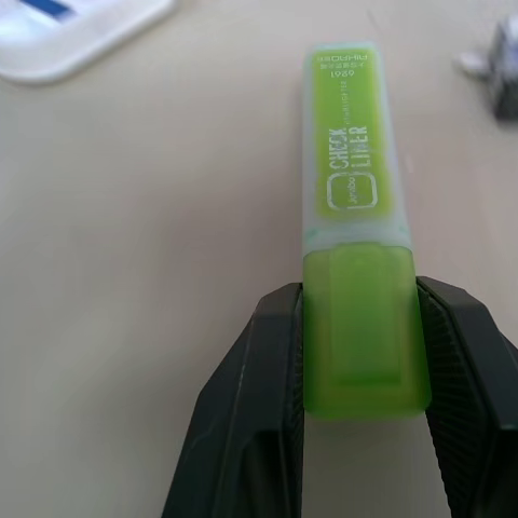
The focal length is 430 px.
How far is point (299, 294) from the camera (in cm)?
8.6
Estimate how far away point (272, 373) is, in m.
0.063
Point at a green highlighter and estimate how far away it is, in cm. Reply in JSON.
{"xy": [364, 345], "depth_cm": 8.0}
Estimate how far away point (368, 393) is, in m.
0.077
